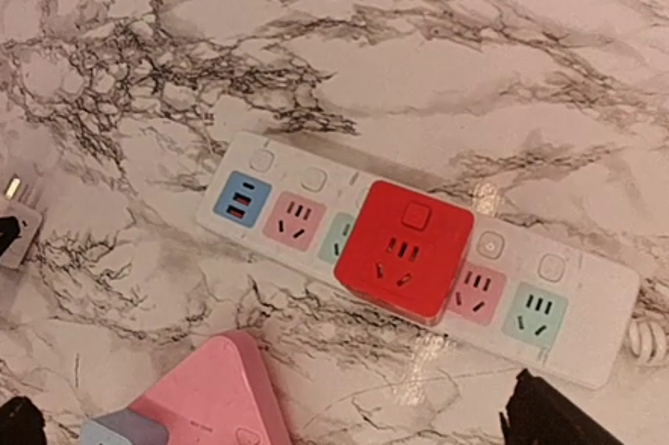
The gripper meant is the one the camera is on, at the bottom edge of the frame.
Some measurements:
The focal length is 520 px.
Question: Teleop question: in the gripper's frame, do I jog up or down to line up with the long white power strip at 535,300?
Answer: down

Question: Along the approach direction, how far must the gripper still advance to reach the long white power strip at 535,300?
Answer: 152 millimeters

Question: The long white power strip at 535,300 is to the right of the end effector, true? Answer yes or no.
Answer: yes

